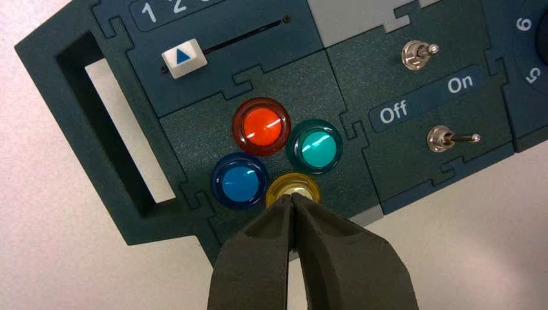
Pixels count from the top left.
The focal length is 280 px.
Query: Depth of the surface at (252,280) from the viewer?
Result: about 2.8 inches
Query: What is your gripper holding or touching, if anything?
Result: The tips of my gripper appear to be touching the yellow button.
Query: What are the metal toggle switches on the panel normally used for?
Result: They are normally used to turn something on or off.
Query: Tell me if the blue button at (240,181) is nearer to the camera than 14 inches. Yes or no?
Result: yes
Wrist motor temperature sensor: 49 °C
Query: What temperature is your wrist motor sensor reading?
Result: 49 °C
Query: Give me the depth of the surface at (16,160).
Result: about 8.6 inches
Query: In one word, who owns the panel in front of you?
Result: Unknown
